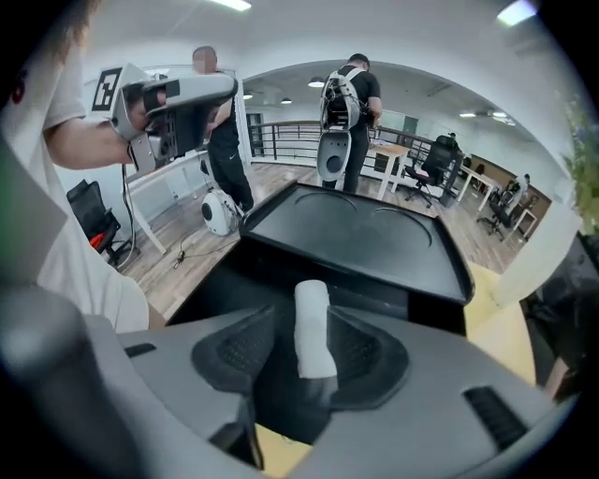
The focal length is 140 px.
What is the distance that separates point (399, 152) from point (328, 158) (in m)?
0.81

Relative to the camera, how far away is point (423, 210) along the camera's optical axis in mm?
1678

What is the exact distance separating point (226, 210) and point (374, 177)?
246.8cm

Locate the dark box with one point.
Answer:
[252,280]

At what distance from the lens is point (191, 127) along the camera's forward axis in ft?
0.42

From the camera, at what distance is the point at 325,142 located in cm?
114.6

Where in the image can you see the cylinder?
(312, 327)

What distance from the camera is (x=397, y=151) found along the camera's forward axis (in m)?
1.21

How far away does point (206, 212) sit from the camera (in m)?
1.37

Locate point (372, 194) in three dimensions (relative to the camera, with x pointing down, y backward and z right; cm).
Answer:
(-66.4, -195.3, 108.0)

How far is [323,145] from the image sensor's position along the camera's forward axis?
117.1cm

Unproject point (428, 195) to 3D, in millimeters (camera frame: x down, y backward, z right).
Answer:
(-735, -1924, 2211)

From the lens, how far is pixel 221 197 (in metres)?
1.31

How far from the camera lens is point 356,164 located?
4.004 feet
